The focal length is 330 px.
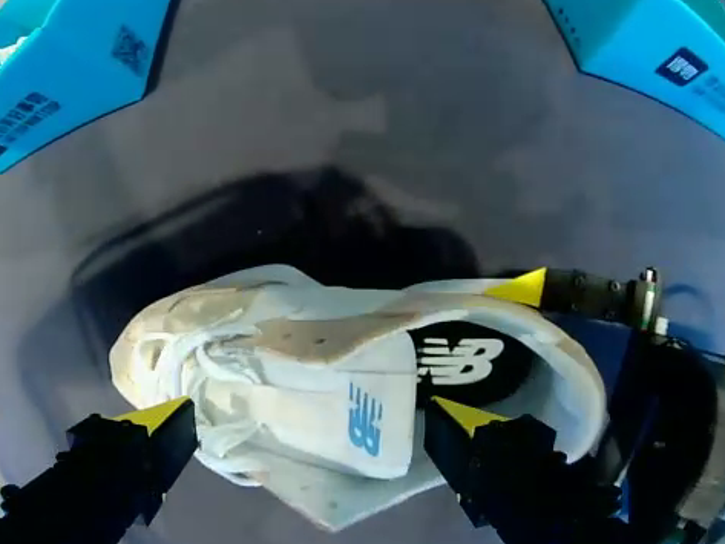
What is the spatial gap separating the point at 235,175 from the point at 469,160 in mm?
169

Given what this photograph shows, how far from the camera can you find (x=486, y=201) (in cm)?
20.9

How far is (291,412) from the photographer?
12.4cm

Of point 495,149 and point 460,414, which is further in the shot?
point 495,149

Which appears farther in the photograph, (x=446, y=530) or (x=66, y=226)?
(x=66, y=226)

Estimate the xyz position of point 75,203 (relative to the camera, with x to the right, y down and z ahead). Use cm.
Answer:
(-28.6, -7.5, 22.8)

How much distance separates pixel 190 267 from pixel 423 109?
0.687ft

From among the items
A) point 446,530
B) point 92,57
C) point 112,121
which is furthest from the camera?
point 112,121

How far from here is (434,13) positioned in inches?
8.36

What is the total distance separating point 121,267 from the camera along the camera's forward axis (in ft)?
0.734

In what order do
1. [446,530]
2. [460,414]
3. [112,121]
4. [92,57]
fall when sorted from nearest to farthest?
[460,414]
[92,57]
[446,530]
[112,121]

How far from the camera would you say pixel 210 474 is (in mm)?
217

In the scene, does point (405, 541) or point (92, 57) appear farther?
point (405, 541)

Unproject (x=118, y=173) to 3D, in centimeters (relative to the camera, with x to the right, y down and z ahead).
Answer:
(-21.8, -9.3, 22.5)

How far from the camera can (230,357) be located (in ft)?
0.425

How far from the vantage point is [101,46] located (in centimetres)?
15.0

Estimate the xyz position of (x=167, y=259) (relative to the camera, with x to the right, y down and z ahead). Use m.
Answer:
(-0.151, -0.010, 0.221)

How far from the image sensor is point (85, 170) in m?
0.228

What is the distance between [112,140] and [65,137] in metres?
0.104

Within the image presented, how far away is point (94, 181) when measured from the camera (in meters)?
0.227

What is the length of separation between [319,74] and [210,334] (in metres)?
0.204

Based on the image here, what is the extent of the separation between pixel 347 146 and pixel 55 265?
1.060 ft

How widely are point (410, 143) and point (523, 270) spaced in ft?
0.385
